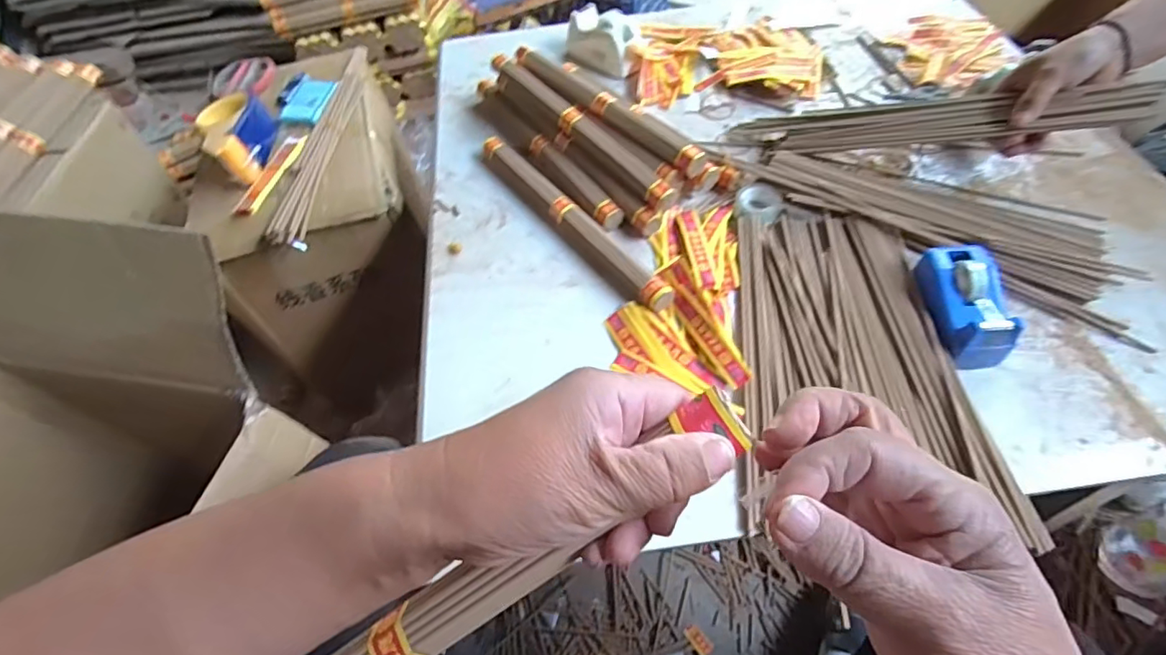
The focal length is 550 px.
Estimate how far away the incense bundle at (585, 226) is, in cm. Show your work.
Edges: (483, 146), (665, 308)
Actual size ~ 26.0 cm
Size in pixels = sqrt((665 - 483)**2 + (308 - 146)**2) = 244 px
Depth = focal length * actual size / size in pixels = 550 * 26.0 / 244 = 58.6 cm
